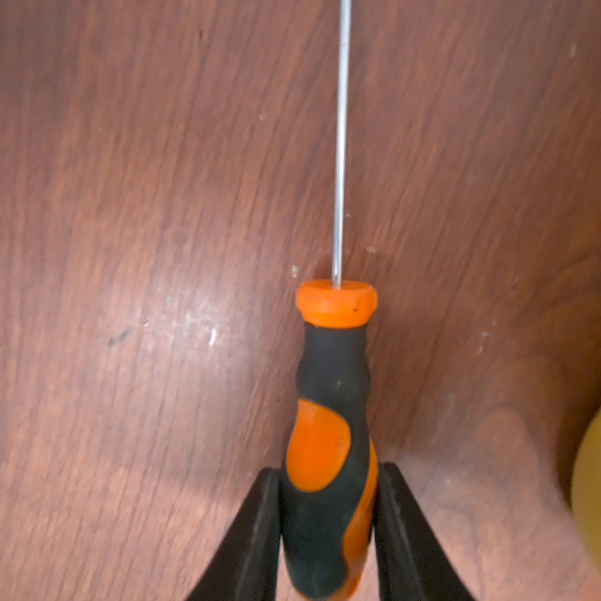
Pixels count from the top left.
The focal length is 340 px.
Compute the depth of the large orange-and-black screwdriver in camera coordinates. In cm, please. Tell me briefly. It's about 7.6 cm away.
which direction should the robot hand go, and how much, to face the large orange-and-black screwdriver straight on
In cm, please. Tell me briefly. Slide 0.1 cm left and 1.9 cm up.
